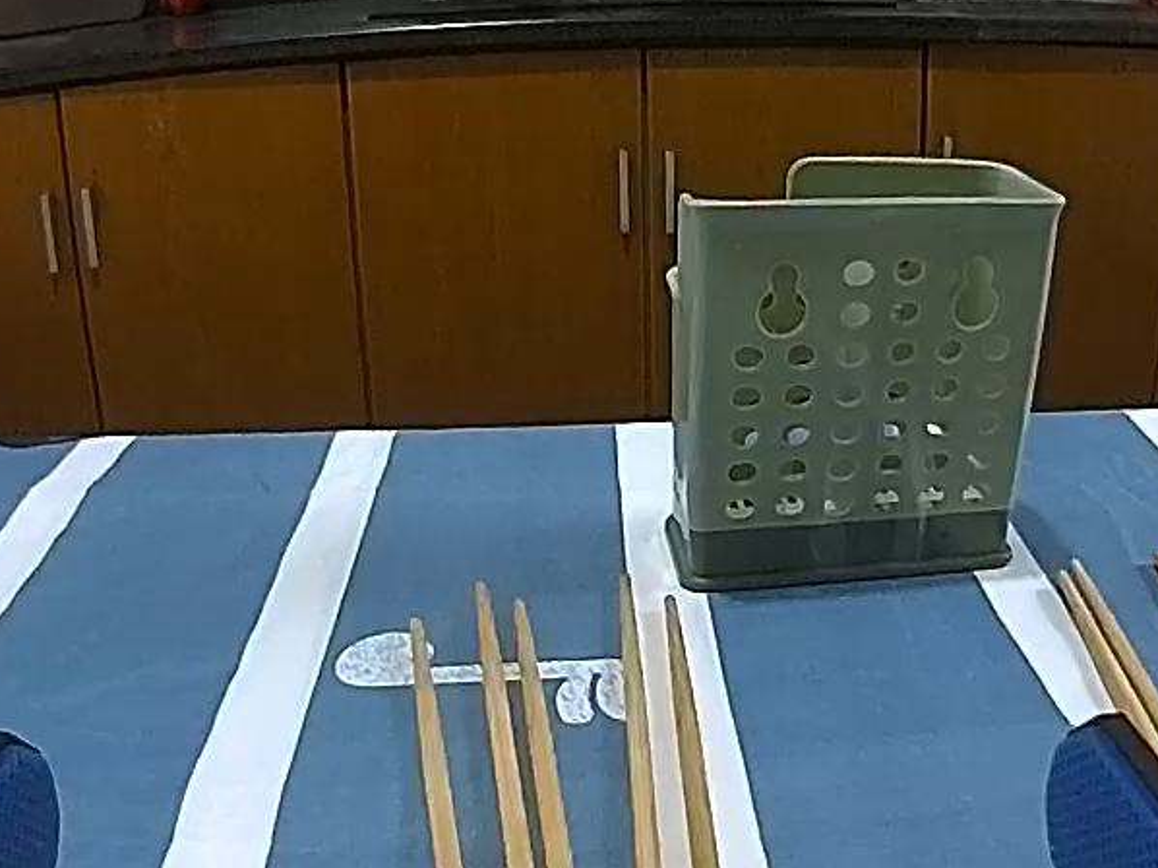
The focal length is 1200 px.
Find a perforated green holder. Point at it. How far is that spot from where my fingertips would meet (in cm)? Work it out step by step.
Where the fingertips would meet: pixel (552, 703), depth ≈ 13.1 cm
Perforated green holder: pixel (845, 376), depth ≈ 40.1 cm
Ahead = object depth - fingertip depth = 40.1 - 13.1 = 27.0 cm
Right of the fingertips ≈ 9.9 cm
Down from the fingertips ≈ -4.0 cm
Total distance = √(ahead² + right² + down²) = √(27.0² + 9.9² + (-4.0)²) = 29.0 cm
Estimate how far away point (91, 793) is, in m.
0.321
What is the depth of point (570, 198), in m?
1.532
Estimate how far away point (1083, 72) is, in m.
1.511
